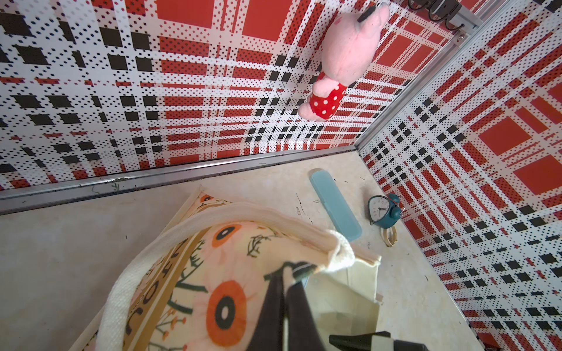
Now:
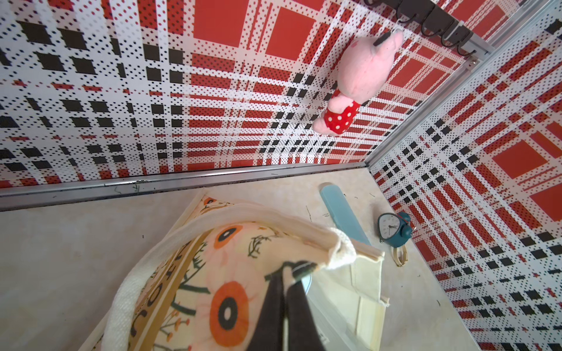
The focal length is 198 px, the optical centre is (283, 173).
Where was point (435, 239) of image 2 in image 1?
[423, 218]
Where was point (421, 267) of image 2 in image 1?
[409, 245]
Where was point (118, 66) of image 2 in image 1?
[74, 54]
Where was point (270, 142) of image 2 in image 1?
[255, 130]
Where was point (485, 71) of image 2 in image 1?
[473, 46]
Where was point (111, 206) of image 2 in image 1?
[89, 207]
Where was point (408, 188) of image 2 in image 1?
[397, 169]
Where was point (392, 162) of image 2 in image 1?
[381, 144]
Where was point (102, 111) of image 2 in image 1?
[64, 106]
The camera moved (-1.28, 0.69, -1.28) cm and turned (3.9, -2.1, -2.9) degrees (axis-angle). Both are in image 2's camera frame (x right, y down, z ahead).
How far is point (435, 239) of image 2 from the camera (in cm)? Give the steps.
Match in image 1: (423, 218)
Lens distortion: small
Corrected for the turn = (423, 218) rotated by (-3.9, 2.1, 2.9) degrees = (434, 241)
Parallax in y = 241 - 239 = 2 px, too small to triangulate
Depth by eye: about 69.4 cm
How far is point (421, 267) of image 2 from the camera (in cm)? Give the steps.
Match in image 1: (409, 245)
Lens distortion: small, but non-square pixels can throw off triangulation
Depth by eye: about 63.3 cm
